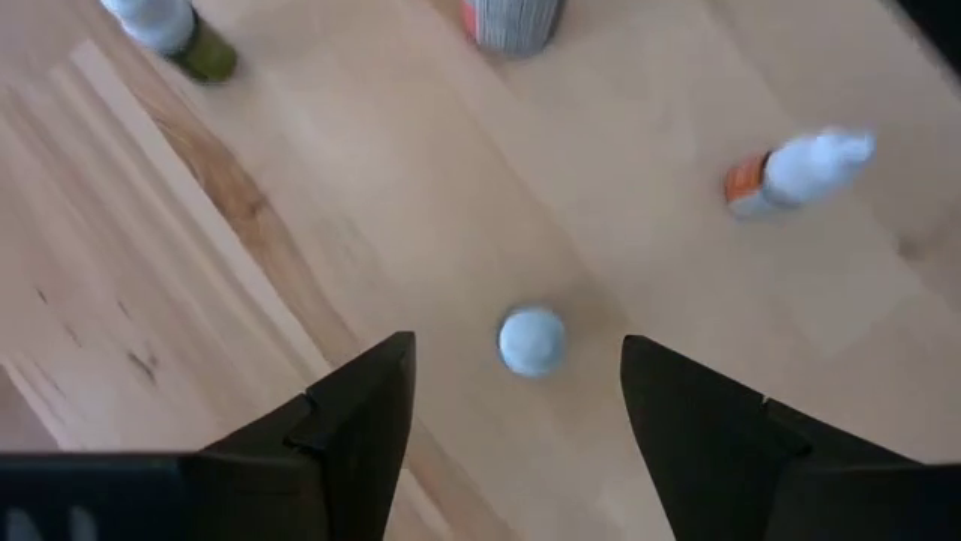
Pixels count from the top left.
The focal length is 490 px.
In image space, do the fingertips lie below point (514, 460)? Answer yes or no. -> no
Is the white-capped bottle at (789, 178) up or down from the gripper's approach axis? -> up
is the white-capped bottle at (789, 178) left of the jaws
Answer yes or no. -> no
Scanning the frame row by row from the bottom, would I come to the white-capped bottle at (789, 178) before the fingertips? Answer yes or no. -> no
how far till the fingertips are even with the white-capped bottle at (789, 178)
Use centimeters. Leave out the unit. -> 3.7
